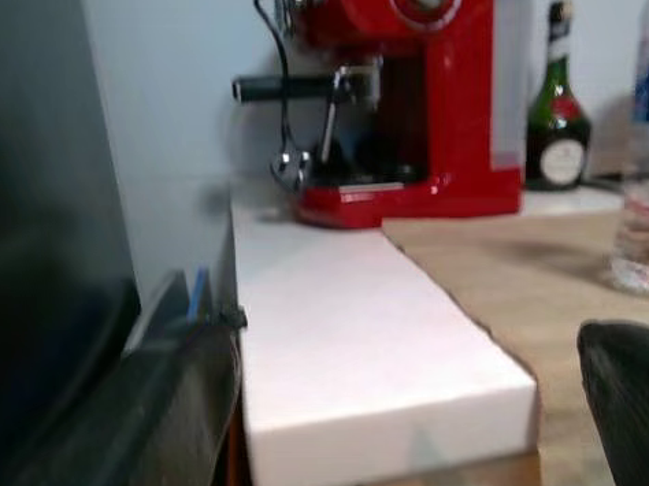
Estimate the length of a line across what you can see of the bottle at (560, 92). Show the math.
True size ≈ 22.6 cm
Edges: (556, 189), (565, 0)
Apparent size = √((565 − 556)² + (189 − 0)²) = 189 px
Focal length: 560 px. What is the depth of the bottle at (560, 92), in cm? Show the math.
Distance from the camera = focal length × true size ÷ apparent size = 560 × 22.6 ÷ 189 = 67.0 cm
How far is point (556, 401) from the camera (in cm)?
23.4
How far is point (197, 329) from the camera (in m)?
0.090
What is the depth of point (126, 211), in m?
0.692
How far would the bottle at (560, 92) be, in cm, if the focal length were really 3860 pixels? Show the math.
Distance from the camera = focal length × true size ÷ apparent size = 3860 × 22.6 ÷ 189 = 461.6 cm
